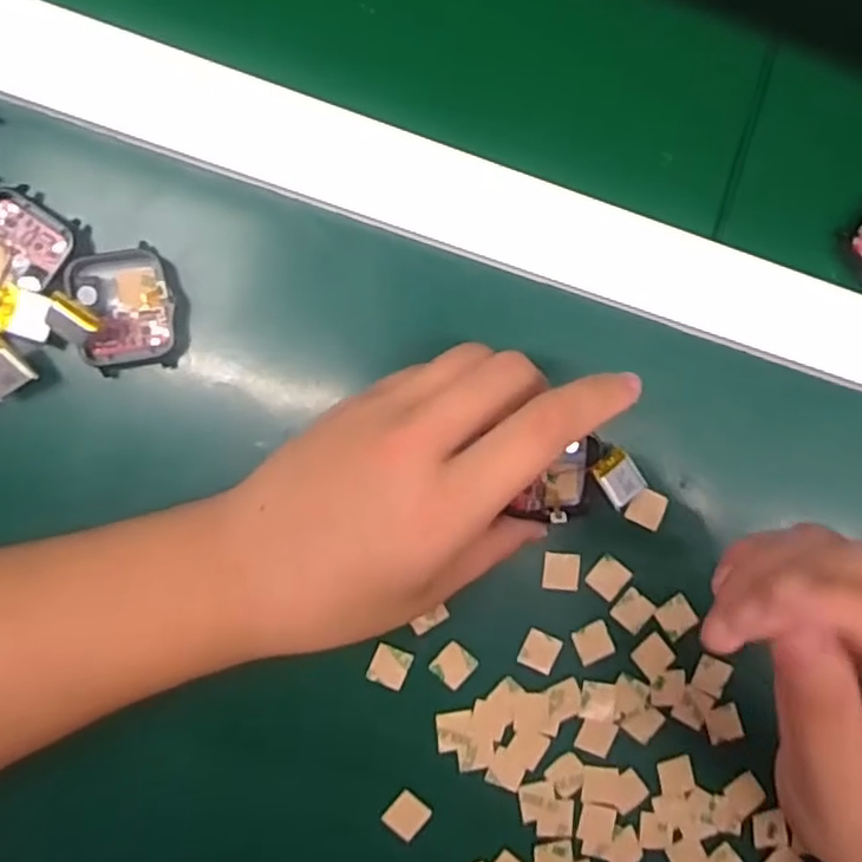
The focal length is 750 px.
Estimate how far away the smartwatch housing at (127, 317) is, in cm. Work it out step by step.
Endpoints: (110, 251), (135, 366)
Actual size ~ 4.6 cm
Apparent size = sqrt((135 - 110)**2 + (366 - 251)**2) = 118 px
Distance from the camera = focal length * actual size / apparent size = 750 * 4.6 / 118 = 29.2 cm
